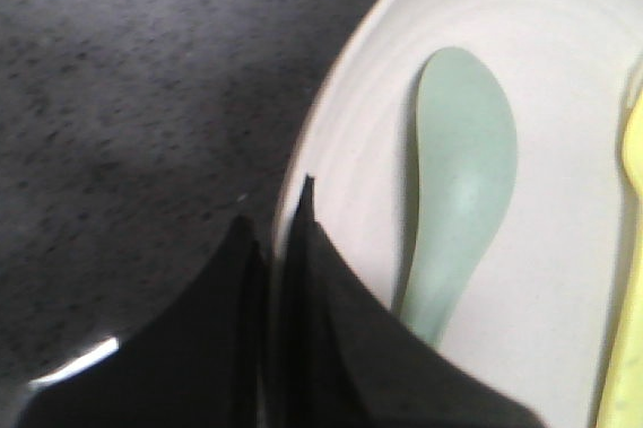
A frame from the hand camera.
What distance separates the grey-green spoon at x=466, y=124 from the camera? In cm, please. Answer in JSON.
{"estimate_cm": 18.7}
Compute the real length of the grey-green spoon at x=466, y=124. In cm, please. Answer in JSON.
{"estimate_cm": 8.6}
